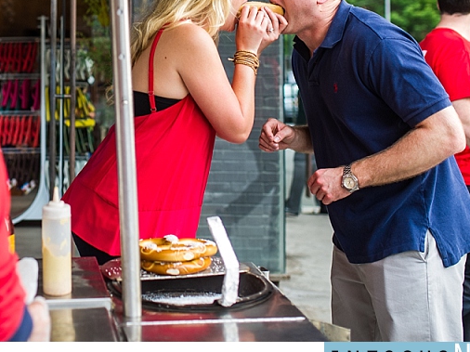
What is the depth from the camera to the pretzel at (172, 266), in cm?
234.8
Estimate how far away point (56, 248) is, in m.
2.137
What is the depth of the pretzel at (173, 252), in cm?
241.0
